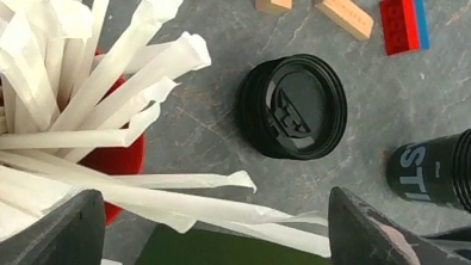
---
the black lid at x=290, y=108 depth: 17.7 in
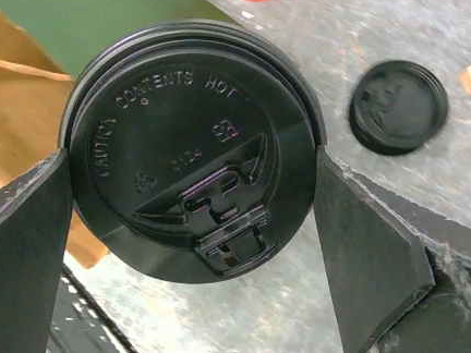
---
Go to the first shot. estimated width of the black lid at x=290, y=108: 4.1 in
